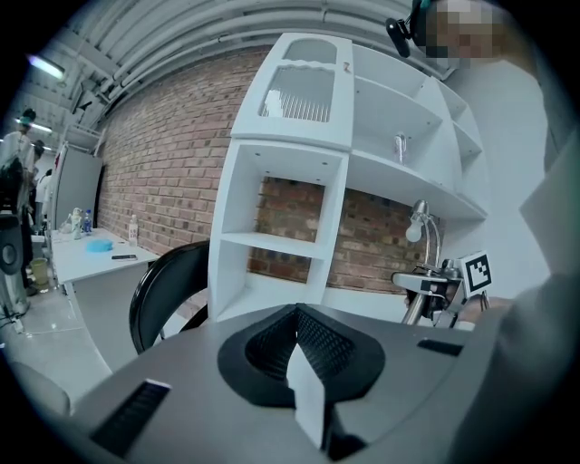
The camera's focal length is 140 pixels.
1. Do you see a lamp anywhere? (yes/no)
Yes
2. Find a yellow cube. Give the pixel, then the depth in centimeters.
This image doesn't seem to have a yellow cube in it.
